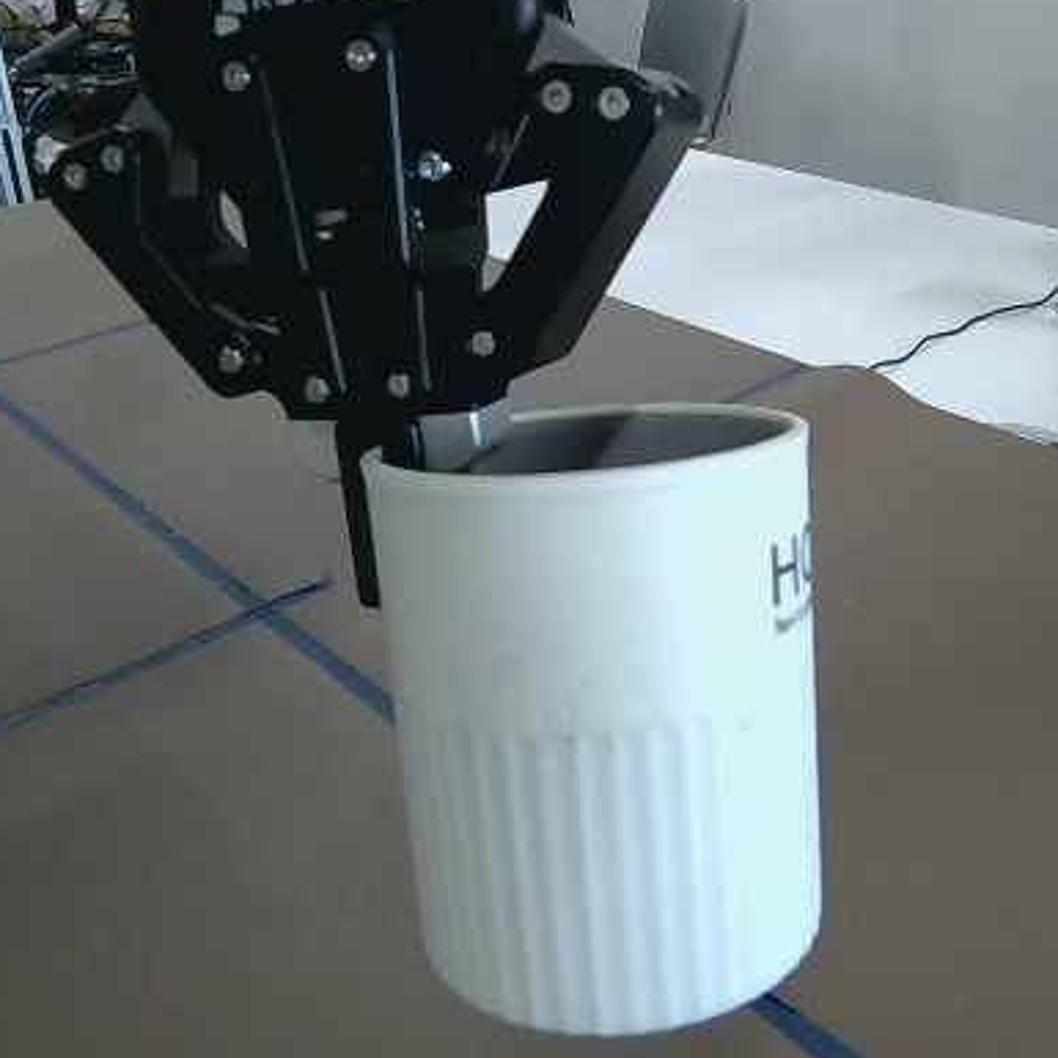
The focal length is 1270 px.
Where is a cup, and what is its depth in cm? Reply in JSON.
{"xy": [597, 594], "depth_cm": 22.8}
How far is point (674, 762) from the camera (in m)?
0.24
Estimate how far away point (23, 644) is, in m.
0.57
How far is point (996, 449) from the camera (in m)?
0.72
